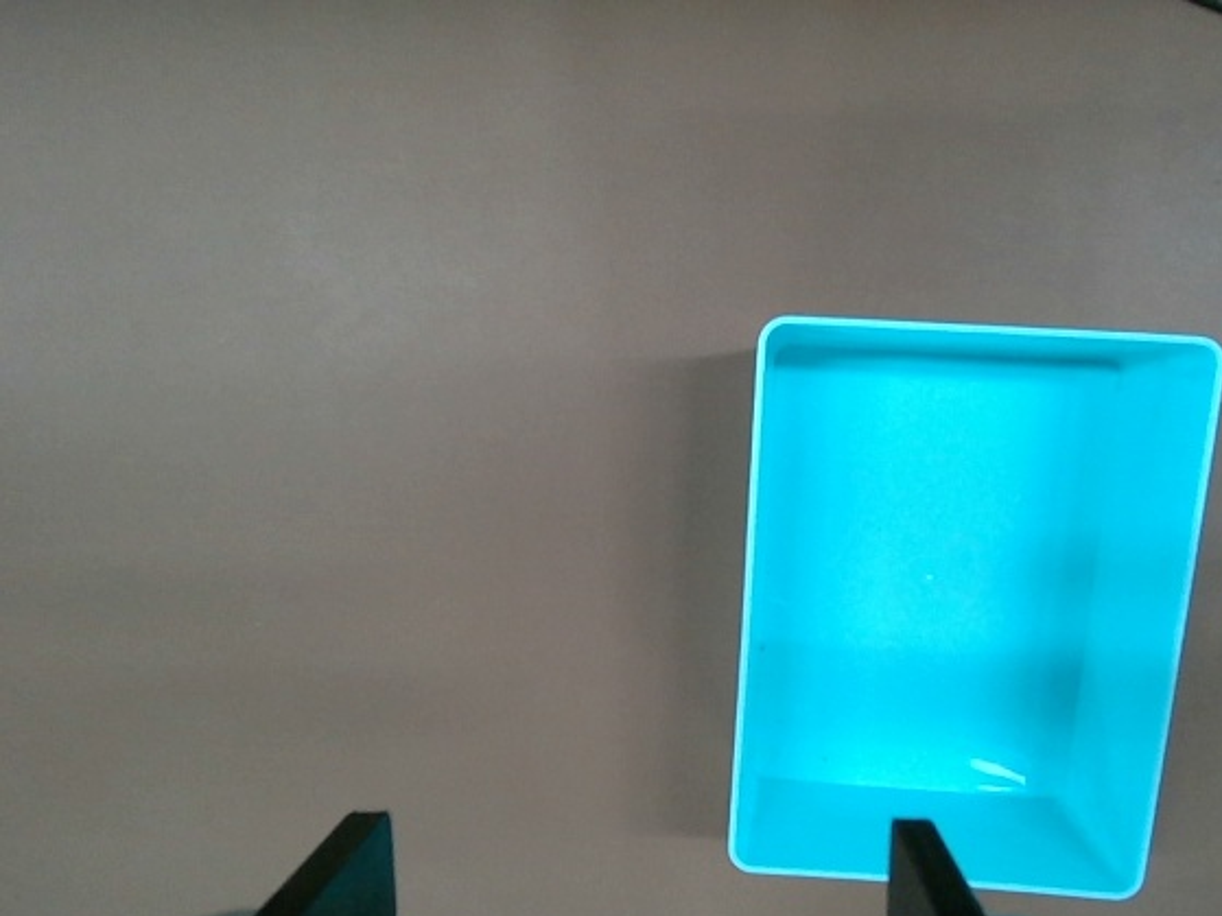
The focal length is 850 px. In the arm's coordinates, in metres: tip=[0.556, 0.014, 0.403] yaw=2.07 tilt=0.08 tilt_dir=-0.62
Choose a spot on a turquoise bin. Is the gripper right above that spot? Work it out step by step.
Turquoise bin: pixel (978, 497)
Where the gripper would land: (729, 526)
Offset right in the picture ≈ 0.161 m
Offset up in the picture ≈ 0.019 m
Picture right, in the arm's axes = (cos(yaw), sin(yaw)) = (cos(2.07), sin(2.07)) = (-0.479, 0.878)
Picture up, in the arm's axes = (-sin(yaw), cos(yaw)) = (-0.878, -0.479)
Move = offset right × picture right + offset up × picture up = 0.161 × (-0.479, 0.878) + 0.019 × (-0.878, -0.479) = (-0.094, 0.132) m
Target = tip + move = (0.556, 0.014) + (-0.094, 0.132) = (0.462, 0.146) m
Length of the move = √((-0.094)² + 0.132²) = 0.162 m
Lined up (within 0.02 m)? 0.162 ≥ 0.02, so no
